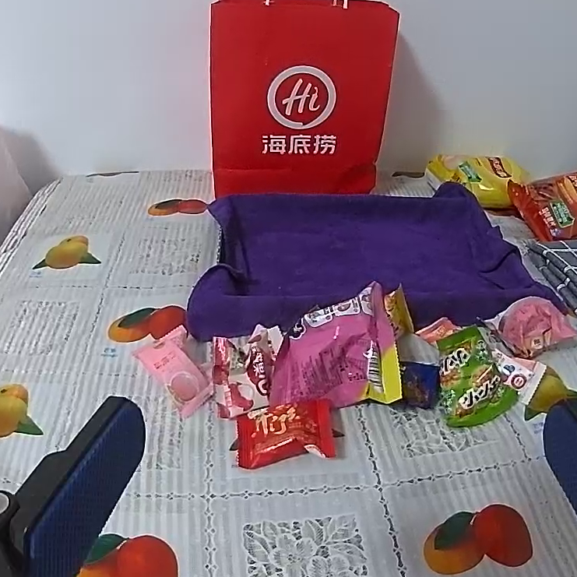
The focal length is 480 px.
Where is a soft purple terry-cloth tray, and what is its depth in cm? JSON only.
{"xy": [354, 253], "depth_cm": 55.6}
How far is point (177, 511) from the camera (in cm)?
28.0
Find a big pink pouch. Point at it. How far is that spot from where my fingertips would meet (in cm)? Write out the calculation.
Where the fingertips would meet: pixel (343, 387), depth: about 13.1 cm
Big pink pouch: pixel (335, 359), depth: about 36.2 cm
Ahead = object depth - fingertip depth = 36.2 - 13.1 = 23.1 cm
Right of the fingertips: about -0.7 cm
Down from the fingertips: about 3.9 cm
Total distance = sqrt(ahead^2 + right^2 + down^2) = sqrt(23.1^2 + (-0.7)^2 + 3.9^2) = 23.4 cm
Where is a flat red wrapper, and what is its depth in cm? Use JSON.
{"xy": [286, 430], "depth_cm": 32.6}
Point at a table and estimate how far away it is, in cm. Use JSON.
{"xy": [276, 511], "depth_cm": 29.1}
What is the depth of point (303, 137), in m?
0.594
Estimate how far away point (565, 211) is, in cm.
63.1
